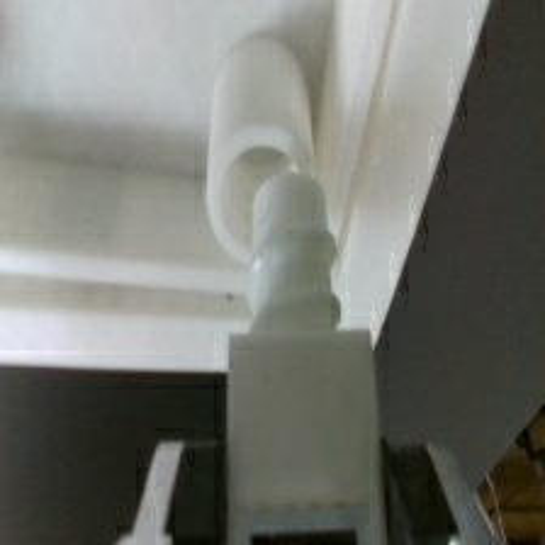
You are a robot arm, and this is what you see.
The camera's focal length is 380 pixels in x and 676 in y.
[INFO] camera-to-small white stubby plastic leg seen at (302, 402) distance (centimetres): 8
[INFO] the small white stubby plastic leg seen at (302, 402) → the point at (91, 390) length (centimetres): 17
[INFO] the point at (91, 390) or the point at (512, 434) in front: point at (91, 390)
[INFO] real distance the point at (273, 419) to the point at (164, 295) (centimetres): 8
[INFO] true distance the point at (512, 434) to the point at (405, 110) (centimetres): 21
